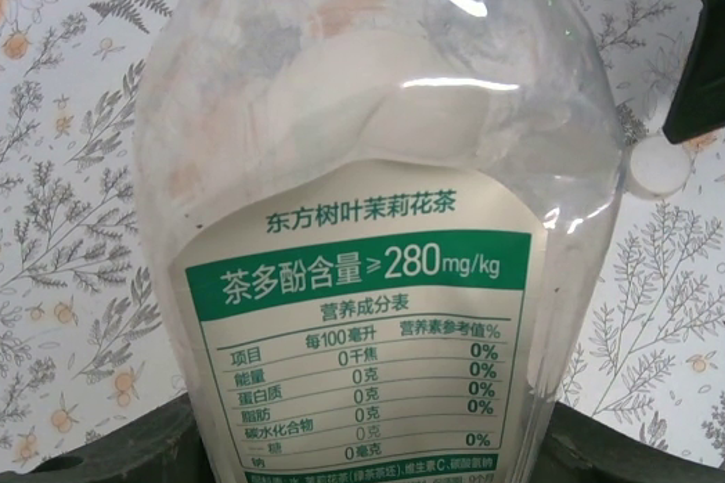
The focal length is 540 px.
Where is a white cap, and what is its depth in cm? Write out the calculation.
Pixel: (659, 165)
Edges: (628, 166), (691, 166)
Size in the image = 691 - 628 = 63 px
Physical size ≈ 3.9 cm
Distance = focal length × physical size / size in the image = 540 × 3.9 / 63 = 33.4 cm
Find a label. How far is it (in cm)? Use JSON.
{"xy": [359, 307], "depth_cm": 7.5}
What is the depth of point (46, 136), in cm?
37.1
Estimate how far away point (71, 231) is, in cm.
36.2
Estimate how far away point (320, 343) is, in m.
0.077
